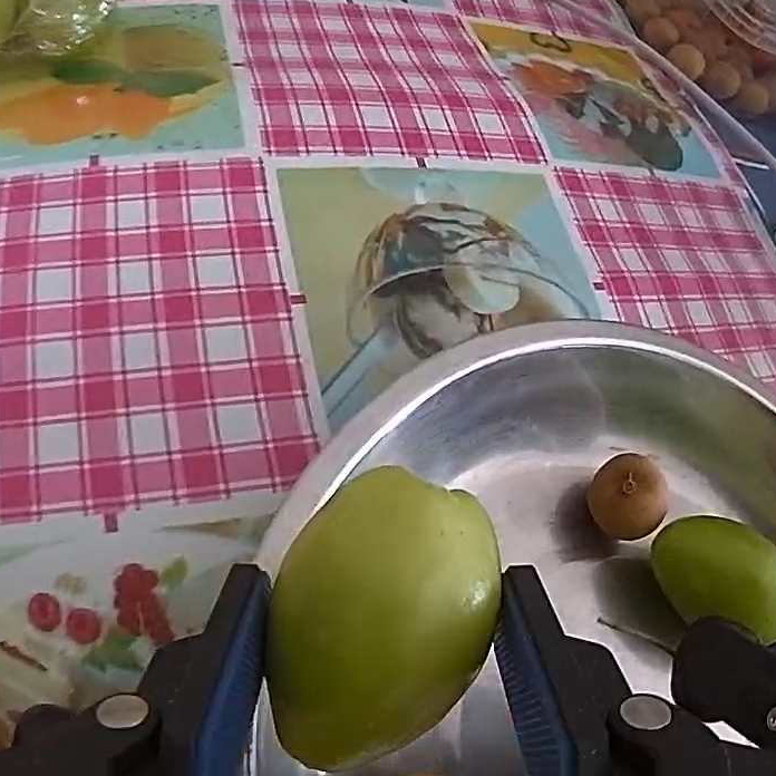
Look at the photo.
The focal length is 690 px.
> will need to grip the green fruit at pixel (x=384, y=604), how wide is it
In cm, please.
Approximately 3.7 cm
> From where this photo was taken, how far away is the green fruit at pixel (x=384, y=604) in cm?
Approximately 10.3 cm
